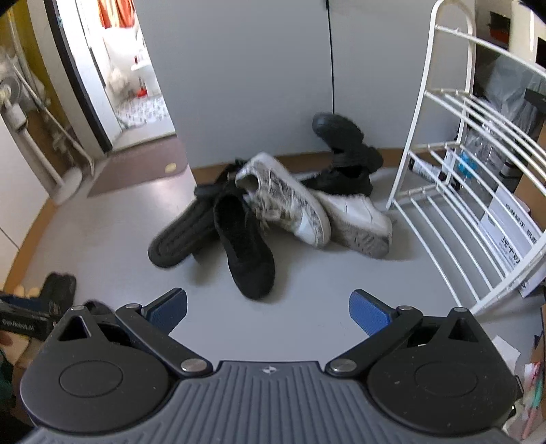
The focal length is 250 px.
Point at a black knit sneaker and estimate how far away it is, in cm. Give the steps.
Location: (243, 245)
Endpoints: (228, 194), (263, 298)
Size in pixels = √((263 − 228)² + (298 − 194)²) = 110 px
True size ≈ 28.1 cm
Depth = focal length × true size ÷ size in pixels = 250 × 28.1 ÷ 110 = 63.9 cm
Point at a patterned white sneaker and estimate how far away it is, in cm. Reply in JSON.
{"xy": [282, 205], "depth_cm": 62.8}
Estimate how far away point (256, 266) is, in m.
0.604
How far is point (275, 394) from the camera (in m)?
0.047
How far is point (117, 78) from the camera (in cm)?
197.3
